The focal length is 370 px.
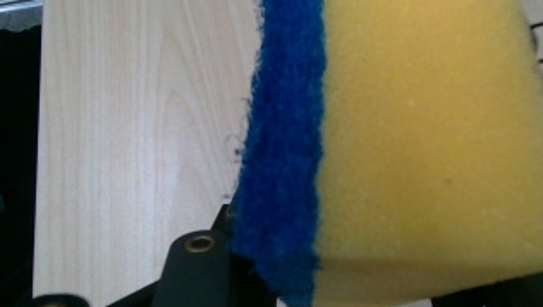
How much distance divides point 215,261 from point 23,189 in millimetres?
286

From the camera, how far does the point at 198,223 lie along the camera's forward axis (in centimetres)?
17.0

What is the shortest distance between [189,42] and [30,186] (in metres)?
0.182

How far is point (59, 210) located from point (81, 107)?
0.055 m

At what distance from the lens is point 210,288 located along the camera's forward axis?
65 millimetres

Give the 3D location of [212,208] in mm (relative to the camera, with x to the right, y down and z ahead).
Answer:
(-26, 25, 172)

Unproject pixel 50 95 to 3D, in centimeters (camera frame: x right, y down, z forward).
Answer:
(-11.6, -3.1, 20.8)

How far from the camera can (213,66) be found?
0.205m

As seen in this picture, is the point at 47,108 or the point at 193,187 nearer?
the point at 193,187

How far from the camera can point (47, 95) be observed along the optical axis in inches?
8.19

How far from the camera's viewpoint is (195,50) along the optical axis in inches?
8.30

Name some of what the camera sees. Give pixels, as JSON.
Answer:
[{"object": "sponge", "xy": [425, 120]}]

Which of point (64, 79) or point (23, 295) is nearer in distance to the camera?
point (64, 79)

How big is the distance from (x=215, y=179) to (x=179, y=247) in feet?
0.334

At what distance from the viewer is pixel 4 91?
33.0 cm

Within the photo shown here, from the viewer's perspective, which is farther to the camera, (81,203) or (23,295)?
(23,295)

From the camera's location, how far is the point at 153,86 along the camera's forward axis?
0.667ft

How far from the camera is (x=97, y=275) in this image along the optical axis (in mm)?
165
